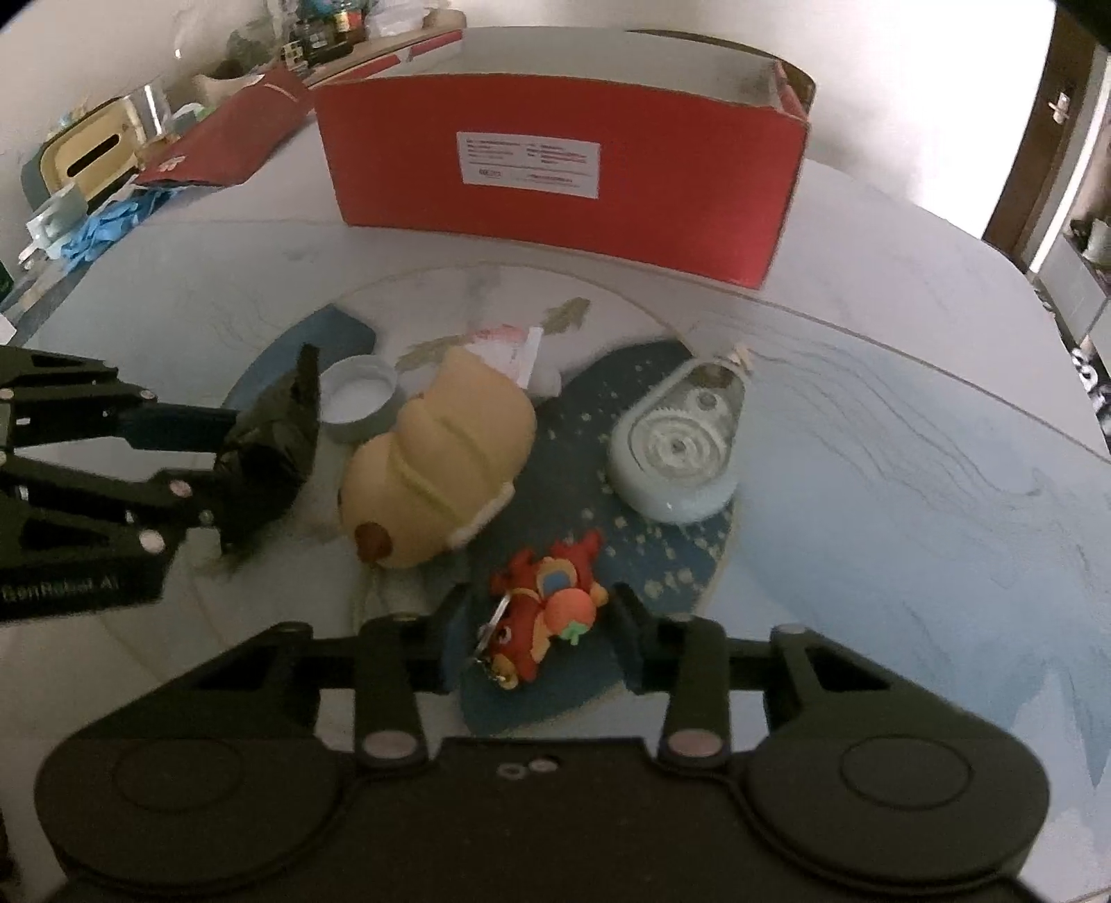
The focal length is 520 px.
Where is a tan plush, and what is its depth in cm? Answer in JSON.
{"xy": [422, 487], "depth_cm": 14.5}
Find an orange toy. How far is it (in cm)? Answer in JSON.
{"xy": [557, 597], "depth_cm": 13.7}
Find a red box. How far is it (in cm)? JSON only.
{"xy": [650, 148], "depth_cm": 21.3}
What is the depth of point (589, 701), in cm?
15.3
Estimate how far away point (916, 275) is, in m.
0.290
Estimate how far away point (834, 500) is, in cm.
19.1
